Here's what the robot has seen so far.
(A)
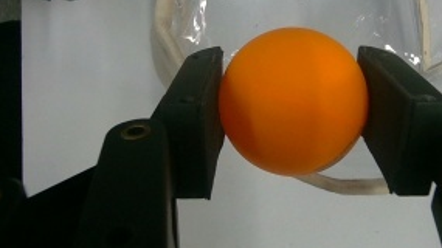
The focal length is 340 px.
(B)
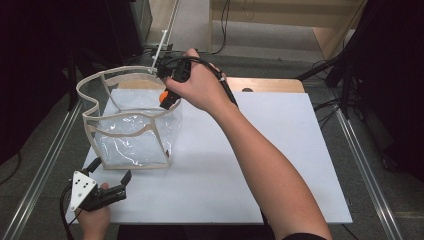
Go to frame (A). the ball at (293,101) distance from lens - 9 centimeters
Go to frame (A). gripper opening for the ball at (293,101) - 4 centimeters
